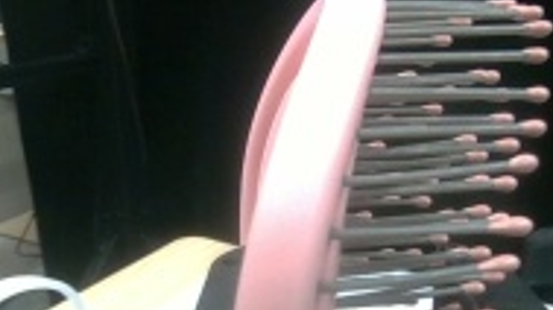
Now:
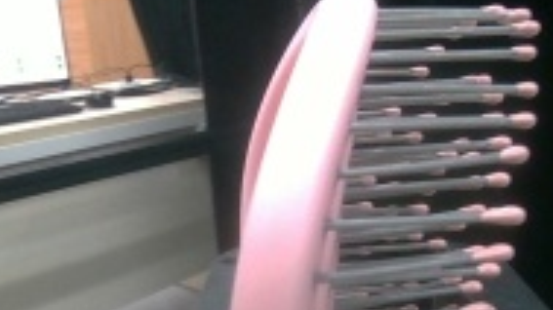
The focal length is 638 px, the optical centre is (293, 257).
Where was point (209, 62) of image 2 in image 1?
out of view
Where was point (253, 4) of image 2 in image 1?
out of view
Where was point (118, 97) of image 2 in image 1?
out of view
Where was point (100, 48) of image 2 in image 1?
out of view
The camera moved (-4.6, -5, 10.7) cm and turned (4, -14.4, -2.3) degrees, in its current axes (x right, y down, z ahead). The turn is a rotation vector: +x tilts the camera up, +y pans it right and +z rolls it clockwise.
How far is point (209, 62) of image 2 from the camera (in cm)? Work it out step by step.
In image 1: out of view, so can't triangulate
Depth ≈ 119.4 cm
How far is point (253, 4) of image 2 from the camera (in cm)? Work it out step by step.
In image 1: out of view, so can't triangulate
Depth ≈ 121.7 cm
